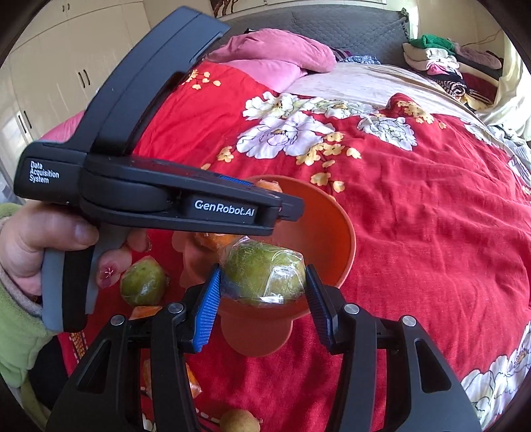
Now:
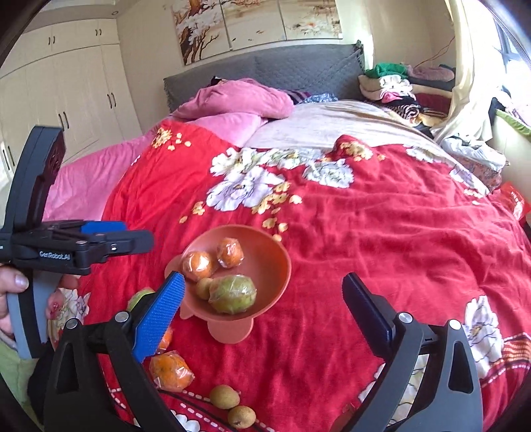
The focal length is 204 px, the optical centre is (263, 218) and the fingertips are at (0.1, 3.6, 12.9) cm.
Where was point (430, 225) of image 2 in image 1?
[501, 218]
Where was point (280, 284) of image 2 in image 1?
[340, 269]
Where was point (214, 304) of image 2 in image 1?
[237, 289]
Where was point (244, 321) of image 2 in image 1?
[279, 324]
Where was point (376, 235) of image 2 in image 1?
[453, 218]
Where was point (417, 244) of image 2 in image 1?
[493, 239]
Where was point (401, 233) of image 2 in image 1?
[477, 221]
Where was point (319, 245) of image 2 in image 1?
[388, 217]
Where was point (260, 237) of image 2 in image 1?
[312, 195]
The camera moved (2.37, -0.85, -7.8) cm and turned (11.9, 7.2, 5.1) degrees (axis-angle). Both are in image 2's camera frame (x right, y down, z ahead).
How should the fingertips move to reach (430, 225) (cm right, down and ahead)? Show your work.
In image 1: (501, 218)
Lens distortion: too large to triangulate
Depth by eye ≈ 21.9 cm
Right of the camera ≈ 24.1 cm
Down from the camera ≈ 1.0 cm
From the fingertips = (right, down, depth) - fingertips = (24.1, 1.0, 21.9) - (0.1, 3.6, 12.9) = (24.0, -2.6, 9.0) cm
Between the fingers? no
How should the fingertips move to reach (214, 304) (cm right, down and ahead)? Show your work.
In image 1: (237, 289)
Lens distortion: too large to triangulate
Depth by eye ≈ 19.3 cm
Right of the camera ≈ -5.0 cm
Down from the camera ≈ 8.9 cm
From the fingertips = (right, down, depth) - fingertips = (-5.0, 8.9, 19.3) - (0.1, 3.6, 12.9) = (-5.1, 5.3, 6.4) cm
Between the fingers? no
